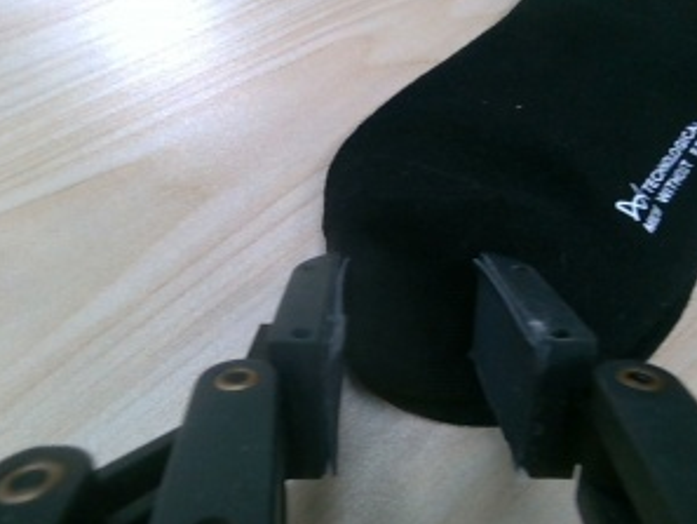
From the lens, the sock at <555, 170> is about 11.5 centimetres away.
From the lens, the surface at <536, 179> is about 11.4 centimetres away.
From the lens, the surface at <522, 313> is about 7.6 centimetres away.
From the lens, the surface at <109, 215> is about 12.6 centimetres away.
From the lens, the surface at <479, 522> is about 9.7 centimetres away.
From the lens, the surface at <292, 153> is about 13.7 centimetres away.
